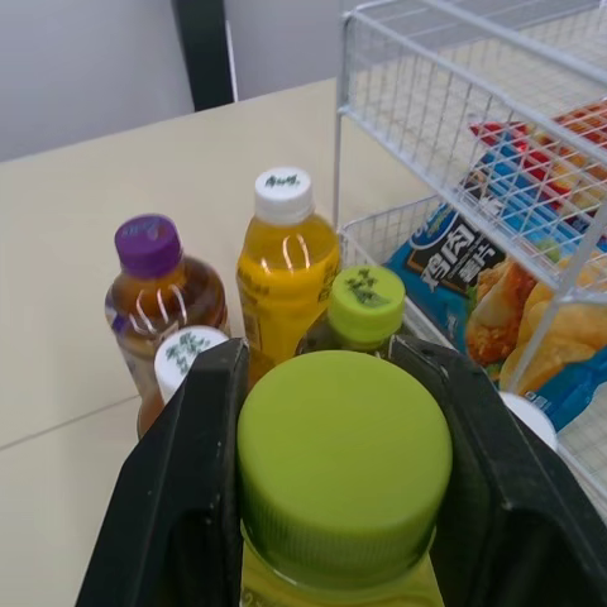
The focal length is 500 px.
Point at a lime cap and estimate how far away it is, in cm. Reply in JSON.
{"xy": [344, 458], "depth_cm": 6.7}
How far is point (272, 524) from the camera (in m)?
0.064
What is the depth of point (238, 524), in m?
0.069
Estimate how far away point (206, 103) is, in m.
0.764
